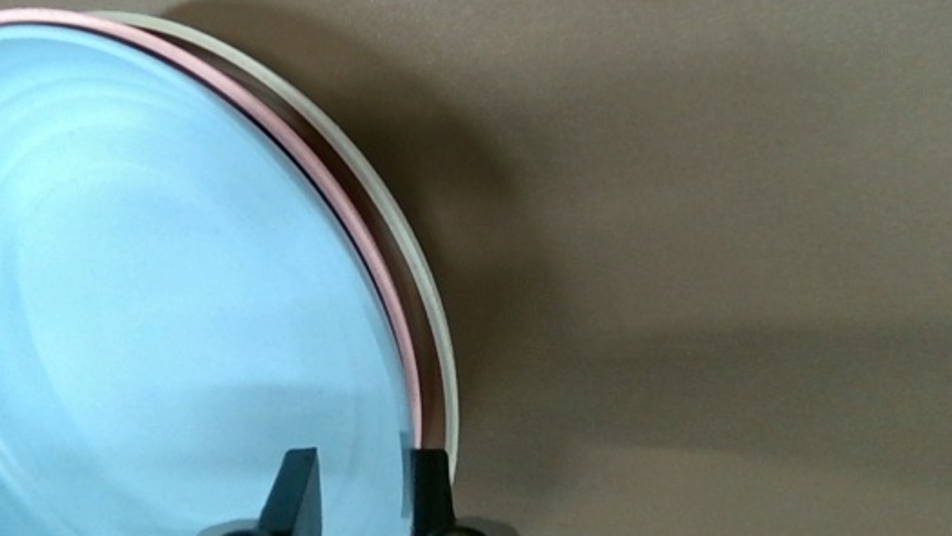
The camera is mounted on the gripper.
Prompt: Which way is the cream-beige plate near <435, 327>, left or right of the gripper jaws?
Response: right

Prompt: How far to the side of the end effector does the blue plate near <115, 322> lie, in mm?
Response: left: 78

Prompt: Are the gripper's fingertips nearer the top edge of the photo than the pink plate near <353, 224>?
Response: no

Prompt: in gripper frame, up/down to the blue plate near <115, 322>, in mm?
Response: up: 27

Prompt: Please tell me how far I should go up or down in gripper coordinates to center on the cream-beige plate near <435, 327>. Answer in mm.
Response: up: 37

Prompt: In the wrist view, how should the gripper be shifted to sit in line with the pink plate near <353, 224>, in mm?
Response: left: 1; up: 63

